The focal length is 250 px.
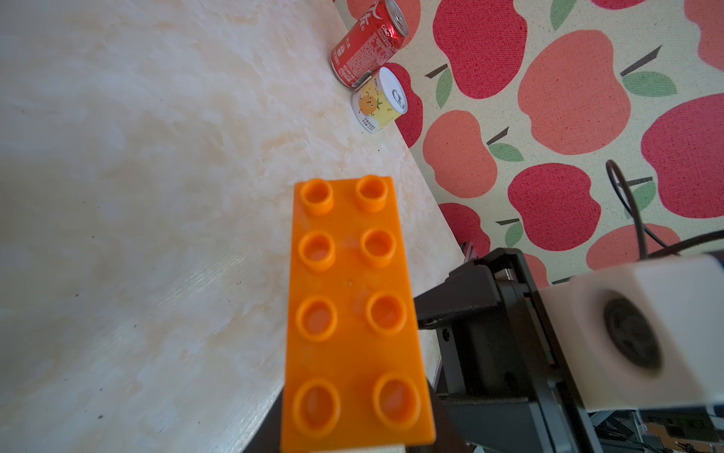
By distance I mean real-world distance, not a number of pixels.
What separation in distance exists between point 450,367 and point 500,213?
1.667 ft

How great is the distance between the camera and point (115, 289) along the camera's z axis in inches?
6.17

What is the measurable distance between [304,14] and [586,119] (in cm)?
50.6

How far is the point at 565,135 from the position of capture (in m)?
0.461

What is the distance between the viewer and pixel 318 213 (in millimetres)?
72

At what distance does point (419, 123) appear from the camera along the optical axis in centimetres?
57.7

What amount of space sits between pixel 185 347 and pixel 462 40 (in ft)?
1.953

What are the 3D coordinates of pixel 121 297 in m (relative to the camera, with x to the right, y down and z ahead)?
(-0.147, 0.044, 0.158)

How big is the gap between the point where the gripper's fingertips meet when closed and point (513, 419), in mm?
72

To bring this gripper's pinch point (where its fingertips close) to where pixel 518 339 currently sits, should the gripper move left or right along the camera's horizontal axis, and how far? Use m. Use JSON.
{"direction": "right", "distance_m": 0.076}

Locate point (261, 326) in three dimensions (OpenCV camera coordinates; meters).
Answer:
(-0.080, 0.082, 0.213)

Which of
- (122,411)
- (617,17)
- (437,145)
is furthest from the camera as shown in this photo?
(437,145)

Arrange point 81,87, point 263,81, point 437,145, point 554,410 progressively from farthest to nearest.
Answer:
point 437,145 → point 263,81 → point 81,87 → point 554,410

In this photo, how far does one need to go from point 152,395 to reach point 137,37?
0.257m

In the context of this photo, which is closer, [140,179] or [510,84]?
[140,179]

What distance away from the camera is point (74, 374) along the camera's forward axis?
136 mm

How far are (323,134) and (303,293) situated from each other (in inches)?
12.43

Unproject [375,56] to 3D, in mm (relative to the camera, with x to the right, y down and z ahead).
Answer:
(27, -231, 377)

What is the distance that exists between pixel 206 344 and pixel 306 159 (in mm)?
207

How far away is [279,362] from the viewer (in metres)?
0.215

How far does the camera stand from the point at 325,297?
0.062 metres

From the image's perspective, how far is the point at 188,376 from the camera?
0.169m

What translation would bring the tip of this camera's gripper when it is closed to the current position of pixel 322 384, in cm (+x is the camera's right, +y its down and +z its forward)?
(-0.8, -1.7, -4.0)

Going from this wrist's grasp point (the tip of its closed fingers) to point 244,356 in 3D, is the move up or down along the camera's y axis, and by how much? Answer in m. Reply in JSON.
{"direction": "down", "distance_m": 0.048}

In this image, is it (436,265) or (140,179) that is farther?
(436,265)

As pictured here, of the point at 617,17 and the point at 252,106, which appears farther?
the point at 617,17

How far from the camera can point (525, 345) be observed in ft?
0.389
